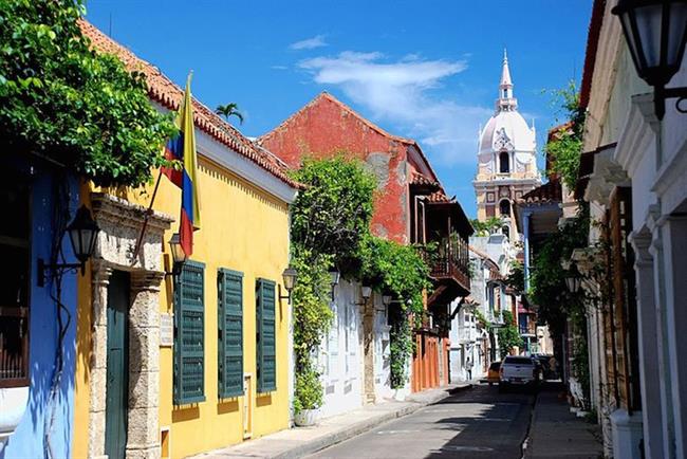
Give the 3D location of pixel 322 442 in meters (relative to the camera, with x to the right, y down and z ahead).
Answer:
(-0.35, 3.60, 17.02)

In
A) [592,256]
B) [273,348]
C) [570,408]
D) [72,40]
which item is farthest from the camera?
[570,408]

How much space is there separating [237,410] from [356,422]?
5.93 metres

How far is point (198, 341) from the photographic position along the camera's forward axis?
13.8 m

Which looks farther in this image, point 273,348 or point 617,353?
point 273,348

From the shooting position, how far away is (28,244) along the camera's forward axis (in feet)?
29.7

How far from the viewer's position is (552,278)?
808 inches

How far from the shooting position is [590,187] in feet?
38.5

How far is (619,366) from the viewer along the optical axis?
11492mm

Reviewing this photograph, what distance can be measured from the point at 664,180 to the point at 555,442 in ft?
35.0

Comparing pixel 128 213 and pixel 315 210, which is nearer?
pixel 128 213

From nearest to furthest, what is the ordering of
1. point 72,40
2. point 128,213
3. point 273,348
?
point 72,40 < point 128,213 < point 273,348

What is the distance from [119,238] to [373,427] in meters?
12.1

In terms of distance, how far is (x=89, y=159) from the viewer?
9055 mm

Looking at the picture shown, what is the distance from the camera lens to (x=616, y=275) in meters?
11.4

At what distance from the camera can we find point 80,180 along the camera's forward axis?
32.9 ft

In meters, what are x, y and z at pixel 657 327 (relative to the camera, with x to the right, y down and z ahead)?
(2.61, 0.81, 8.34)

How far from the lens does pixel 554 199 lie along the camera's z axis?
2895 cm

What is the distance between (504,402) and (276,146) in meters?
11.1

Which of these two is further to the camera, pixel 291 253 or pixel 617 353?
pixel 291 253

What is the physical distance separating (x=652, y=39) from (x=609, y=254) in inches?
316

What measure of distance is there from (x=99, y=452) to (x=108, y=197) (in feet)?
8.66

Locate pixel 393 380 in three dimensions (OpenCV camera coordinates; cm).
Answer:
(156, 469, 3130)
